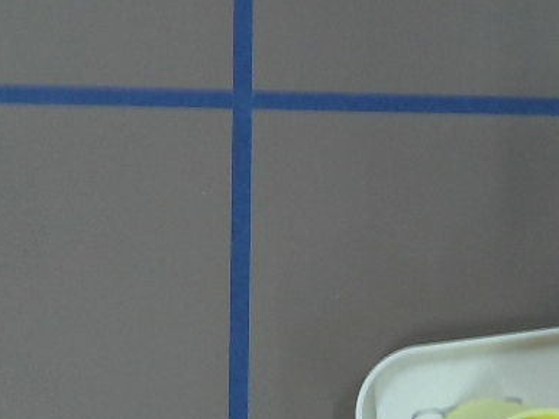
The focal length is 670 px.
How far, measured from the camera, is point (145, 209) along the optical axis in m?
0.330

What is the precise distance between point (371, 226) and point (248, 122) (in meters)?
0.079

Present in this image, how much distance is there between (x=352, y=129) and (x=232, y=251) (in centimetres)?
8.5

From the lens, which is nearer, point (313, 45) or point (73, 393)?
point (73, 393)

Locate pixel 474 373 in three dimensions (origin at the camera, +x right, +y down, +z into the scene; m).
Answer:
(0.095, 0.080, 0.321)

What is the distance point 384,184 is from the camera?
334 mm

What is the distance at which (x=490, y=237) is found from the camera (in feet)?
1.085

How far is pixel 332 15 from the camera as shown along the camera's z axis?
1.126 ft

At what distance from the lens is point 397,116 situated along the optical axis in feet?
1.108

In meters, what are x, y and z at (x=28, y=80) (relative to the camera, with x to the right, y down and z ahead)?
(-0.121, -0.062, 0.337)

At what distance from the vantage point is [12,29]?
340mm

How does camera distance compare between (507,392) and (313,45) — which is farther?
(313,45)

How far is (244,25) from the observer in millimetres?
342

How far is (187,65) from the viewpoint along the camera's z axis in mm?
339

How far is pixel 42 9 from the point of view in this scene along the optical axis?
0.341 meters

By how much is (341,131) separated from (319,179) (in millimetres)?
26

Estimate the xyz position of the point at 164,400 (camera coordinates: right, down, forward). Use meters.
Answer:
(-0.055, 0.091, 0.319)

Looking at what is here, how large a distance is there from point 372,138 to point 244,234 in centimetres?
8.0

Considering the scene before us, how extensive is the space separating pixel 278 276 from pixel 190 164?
0.069 m

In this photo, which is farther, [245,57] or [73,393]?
[245,57]

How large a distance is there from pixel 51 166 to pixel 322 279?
14.1cm
